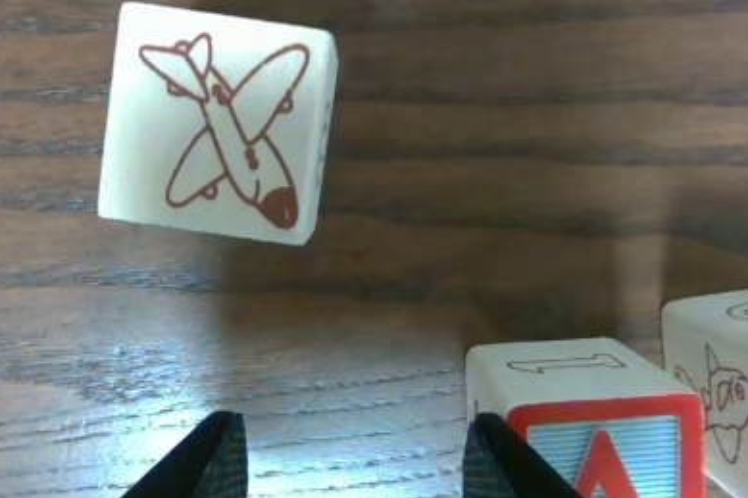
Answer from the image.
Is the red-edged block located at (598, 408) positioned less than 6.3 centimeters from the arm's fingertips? Yes
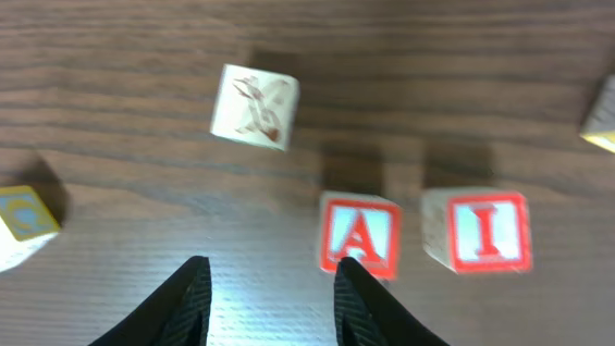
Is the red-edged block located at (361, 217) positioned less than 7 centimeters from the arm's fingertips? Yes
